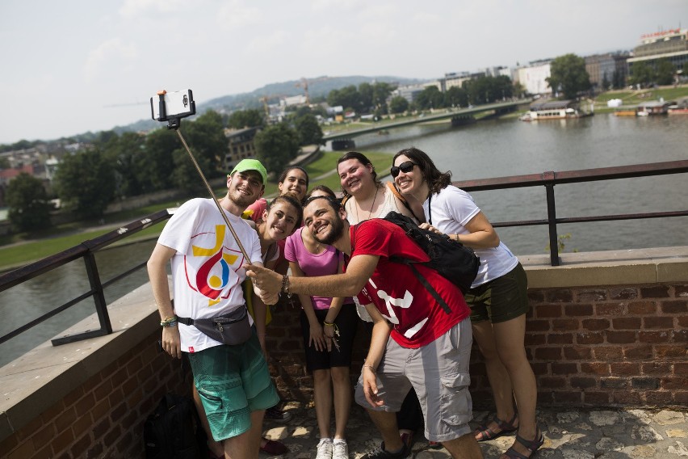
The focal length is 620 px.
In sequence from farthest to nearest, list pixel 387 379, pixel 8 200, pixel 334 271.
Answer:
pixel 8 200, pixel 334 271, pixel 387 379

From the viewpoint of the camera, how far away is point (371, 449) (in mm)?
3574

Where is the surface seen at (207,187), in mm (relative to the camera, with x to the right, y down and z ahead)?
(-580, -180, 2621)

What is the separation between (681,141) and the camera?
178ft

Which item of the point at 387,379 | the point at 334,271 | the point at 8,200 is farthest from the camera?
the point at 8,200

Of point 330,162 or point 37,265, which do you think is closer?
point 37,265

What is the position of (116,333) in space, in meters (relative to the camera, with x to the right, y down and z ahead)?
(-1.29, 0.59, 3.52)

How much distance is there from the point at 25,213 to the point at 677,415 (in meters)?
68.1

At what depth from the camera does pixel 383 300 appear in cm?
269

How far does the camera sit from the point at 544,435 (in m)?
3.51

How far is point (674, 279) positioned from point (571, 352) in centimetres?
72

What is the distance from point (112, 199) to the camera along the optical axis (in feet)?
219

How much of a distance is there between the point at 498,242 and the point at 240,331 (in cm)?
133

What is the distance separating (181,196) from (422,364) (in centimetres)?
6926

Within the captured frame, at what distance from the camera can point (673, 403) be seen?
3.59 m

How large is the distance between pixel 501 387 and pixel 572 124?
270ft

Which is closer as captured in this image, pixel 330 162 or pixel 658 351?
pixel 658 351

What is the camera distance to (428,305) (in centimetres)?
261

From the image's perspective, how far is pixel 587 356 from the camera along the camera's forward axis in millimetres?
3705

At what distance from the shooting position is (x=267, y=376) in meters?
3.15

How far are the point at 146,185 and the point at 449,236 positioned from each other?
71.9m

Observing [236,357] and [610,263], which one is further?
[610,263]

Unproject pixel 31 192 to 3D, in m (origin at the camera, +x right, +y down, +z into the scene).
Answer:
(-31.78, -3.73, 62.78)
